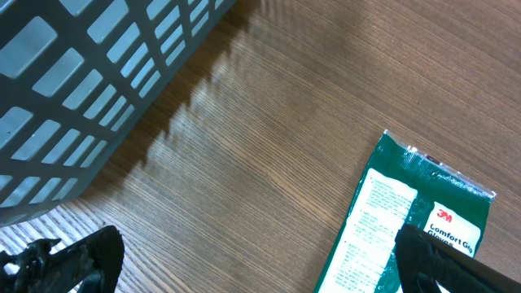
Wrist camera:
How far forward, along the gripper's axis, is the dark green package seen at (413,191) from the tips of the jaws in millimetres? Roughly 149 millimeters
How much left-right adjustment before the fingers are lined up with the dark green package seen at (413,191) in millimetres? 154 millimeters right
